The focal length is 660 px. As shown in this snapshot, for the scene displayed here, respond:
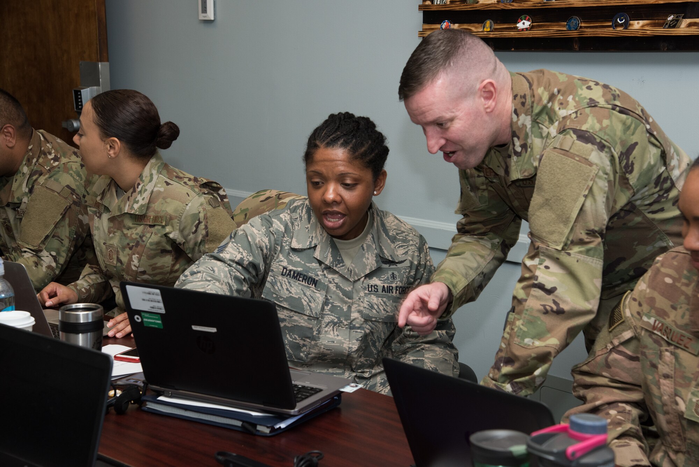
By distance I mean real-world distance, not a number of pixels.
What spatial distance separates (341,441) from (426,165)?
5.52 ft

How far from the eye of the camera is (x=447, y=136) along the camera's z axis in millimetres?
1443

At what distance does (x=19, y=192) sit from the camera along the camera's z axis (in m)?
2.69

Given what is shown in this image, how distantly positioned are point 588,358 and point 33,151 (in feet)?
7.69

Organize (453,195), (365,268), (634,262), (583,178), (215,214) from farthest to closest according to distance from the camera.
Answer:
1. (453,195)
2. (215,214)
3. (365,268)
4. (634,262)
5. (583,178)

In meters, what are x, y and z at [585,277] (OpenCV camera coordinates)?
(0.44, 0.08, 1.23)

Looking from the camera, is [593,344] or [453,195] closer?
[593,344]

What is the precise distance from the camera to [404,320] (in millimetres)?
1455

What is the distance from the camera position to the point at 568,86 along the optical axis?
1.43 m

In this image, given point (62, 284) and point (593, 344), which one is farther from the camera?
point (62, 284)

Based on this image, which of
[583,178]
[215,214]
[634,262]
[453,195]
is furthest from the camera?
[453,195]

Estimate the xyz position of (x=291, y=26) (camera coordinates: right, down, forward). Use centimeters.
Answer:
(-27, -96, 306)

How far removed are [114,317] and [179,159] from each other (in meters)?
1.81

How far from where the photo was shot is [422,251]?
6.26ft

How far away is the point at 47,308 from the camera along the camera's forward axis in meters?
2.04

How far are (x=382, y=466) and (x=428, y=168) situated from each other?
1747 mm

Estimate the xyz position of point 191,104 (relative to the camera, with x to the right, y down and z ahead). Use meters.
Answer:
(-0.85, -0.69, 3.53)

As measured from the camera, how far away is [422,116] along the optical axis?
1439 millimetres

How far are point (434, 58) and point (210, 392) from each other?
0.83 m

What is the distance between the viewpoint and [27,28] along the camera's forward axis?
12.5ft

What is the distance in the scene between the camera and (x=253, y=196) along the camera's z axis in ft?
7.64

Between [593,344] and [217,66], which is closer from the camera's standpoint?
[593,344]

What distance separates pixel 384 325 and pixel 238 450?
0.74 meters
